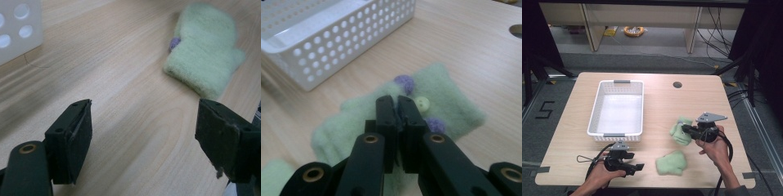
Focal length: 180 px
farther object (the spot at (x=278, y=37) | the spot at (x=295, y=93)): The spot at (x=278, y=37).
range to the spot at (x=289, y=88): 257 millimeters.
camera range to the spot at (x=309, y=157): 196 millimeters.
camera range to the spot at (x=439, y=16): 365 millimeters.
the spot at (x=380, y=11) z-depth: 279 millimeters.
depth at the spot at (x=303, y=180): 52 millimeters.
